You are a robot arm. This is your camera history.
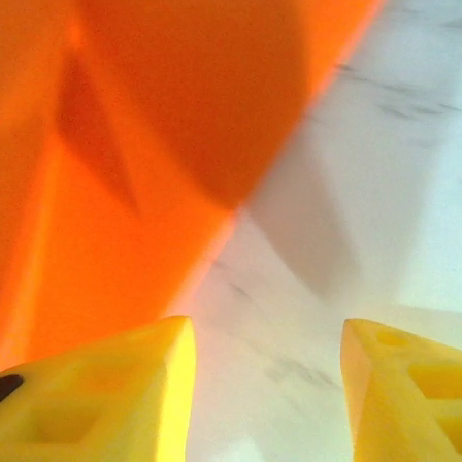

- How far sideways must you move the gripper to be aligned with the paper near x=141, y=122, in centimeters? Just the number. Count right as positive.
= -3.8
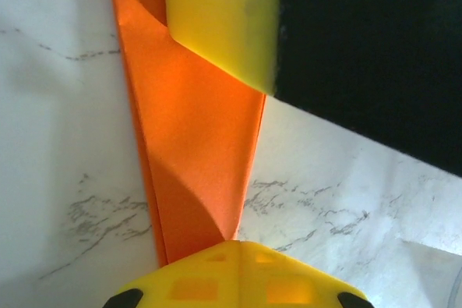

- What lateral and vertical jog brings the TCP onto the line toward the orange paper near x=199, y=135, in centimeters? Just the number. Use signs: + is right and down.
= -1.1, -4.0
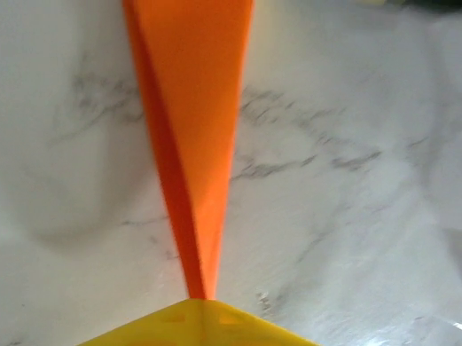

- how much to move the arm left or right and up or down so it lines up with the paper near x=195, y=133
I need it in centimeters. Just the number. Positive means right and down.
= -0.2, -4.2
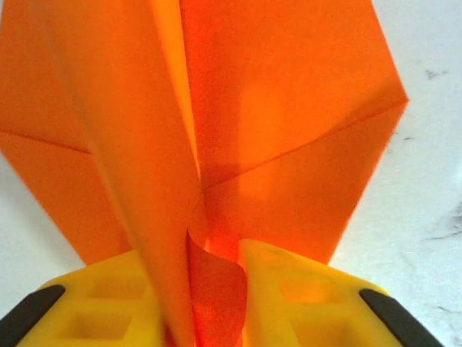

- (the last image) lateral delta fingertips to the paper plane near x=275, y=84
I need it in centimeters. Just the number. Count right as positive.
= 1.7
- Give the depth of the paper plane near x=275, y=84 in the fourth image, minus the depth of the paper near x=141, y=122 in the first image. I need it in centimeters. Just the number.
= -3.0
